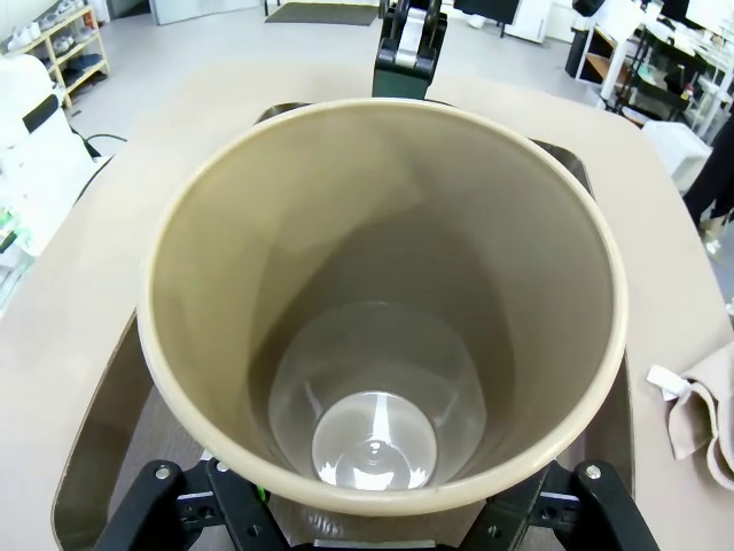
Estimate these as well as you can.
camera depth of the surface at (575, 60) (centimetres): 247.0
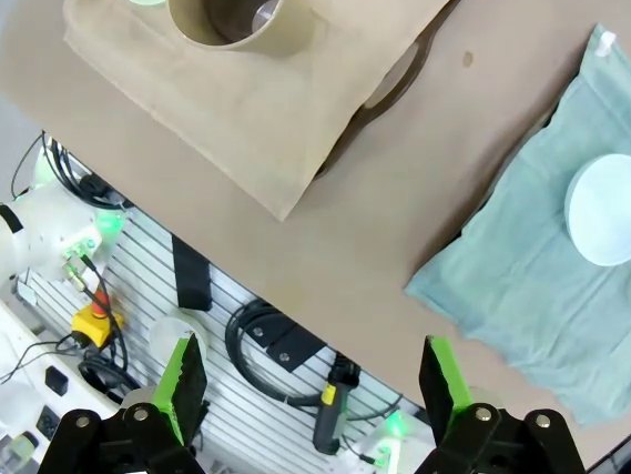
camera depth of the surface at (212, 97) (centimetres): 41.0
